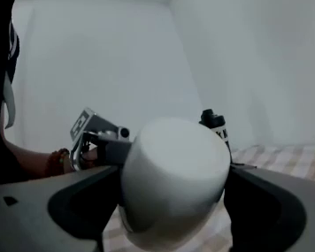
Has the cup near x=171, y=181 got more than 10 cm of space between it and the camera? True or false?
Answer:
false
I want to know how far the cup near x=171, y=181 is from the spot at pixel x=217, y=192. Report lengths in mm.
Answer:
31 mm
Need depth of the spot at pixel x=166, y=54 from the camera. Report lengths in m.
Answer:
0.737 m
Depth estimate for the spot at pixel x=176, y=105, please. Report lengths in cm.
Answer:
72.2 cm
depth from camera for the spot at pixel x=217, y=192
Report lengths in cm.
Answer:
7.2 cm
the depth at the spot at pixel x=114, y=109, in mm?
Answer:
623 mm
